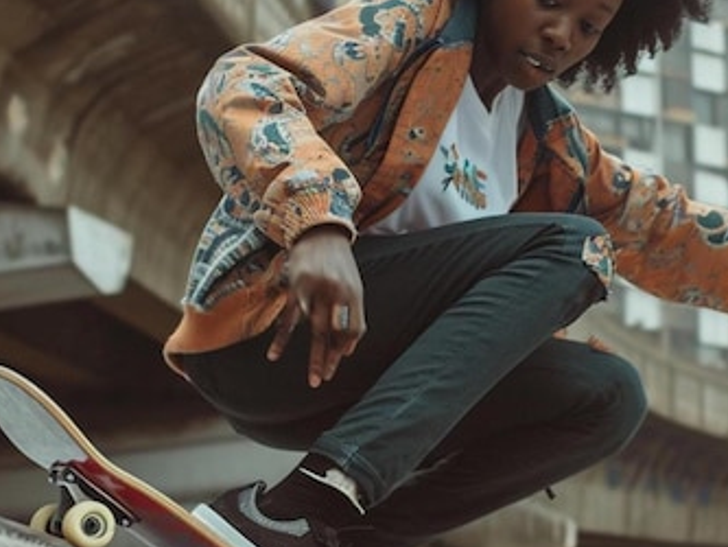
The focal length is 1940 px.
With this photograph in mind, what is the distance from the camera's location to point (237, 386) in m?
2.97

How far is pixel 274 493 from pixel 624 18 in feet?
3.96

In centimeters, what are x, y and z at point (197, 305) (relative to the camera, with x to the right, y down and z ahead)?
(-25, 5, 291)

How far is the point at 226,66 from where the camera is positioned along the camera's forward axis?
2801 millimetres

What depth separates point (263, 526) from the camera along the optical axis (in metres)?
2.63

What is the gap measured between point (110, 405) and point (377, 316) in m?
19.1

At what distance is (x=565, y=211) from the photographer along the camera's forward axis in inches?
134

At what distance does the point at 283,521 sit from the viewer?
2.65 meters

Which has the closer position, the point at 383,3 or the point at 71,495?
the point at 71,495

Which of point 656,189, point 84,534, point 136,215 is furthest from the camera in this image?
point 136,215

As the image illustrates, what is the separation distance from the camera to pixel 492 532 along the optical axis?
2806 centimetres

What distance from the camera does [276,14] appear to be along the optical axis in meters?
17.2

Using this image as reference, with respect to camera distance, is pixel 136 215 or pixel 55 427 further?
pixel 136 215

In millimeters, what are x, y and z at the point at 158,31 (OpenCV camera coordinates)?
(-1480, -1740, 13982)

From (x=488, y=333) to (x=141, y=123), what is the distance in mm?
12989

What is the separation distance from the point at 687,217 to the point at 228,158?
3.58 feet

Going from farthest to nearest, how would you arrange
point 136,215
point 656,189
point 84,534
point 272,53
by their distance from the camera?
point 136,215 → point 656,189 → point 272,53 → point 84,534

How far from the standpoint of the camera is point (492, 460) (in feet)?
10.2

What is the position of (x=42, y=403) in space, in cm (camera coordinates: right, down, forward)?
(-38, 15, 233)

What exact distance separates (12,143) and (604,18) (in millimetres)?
10746

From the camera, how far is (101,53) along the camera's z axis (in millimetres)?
13871

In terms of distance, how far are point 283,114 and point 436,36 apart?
0.43 m

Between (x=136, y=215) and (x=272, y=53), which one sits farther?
(x=136, y=215)
